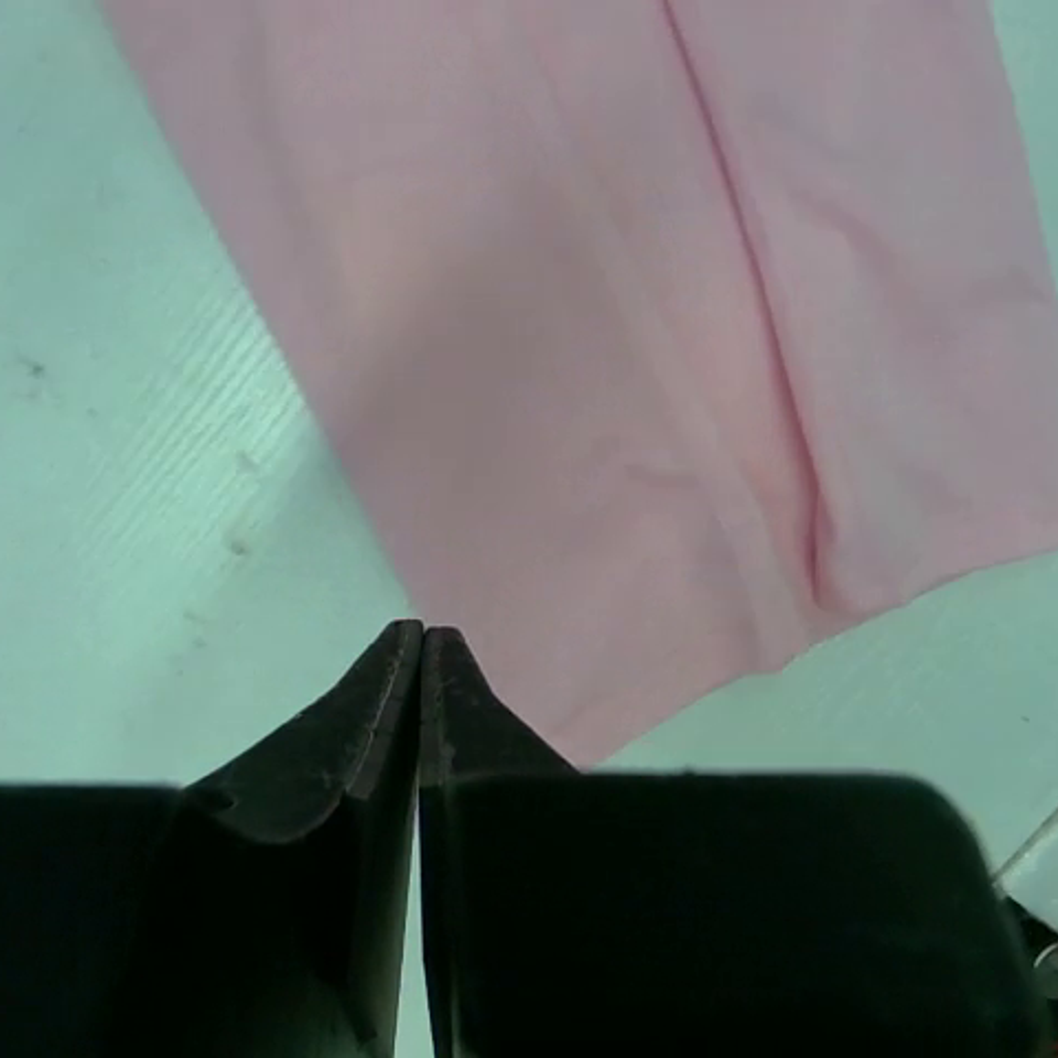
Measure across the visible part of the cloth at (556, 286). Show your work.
Actual size ≈ 24.7 cm
Edges: (308, 400), (1004, 82)
Size in the image = √((1004 - 308)² + (400 - 82)²) = 765 px
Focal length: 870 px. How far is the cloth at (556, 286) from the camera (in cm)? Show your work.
Distance = focal length × actual size / size in the image = 870 × 24.7 / 765 = 28.1 cm
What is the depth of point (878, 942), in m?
0.031
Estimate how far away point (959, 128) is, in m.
0.276
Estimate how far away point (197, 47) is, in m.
0.256
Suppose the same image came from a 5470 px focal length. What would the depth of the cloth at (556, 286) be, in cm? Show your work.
Distance = focal length × actual size / size in the image = 5470 × 24.7 / 765 = 176.6 cm
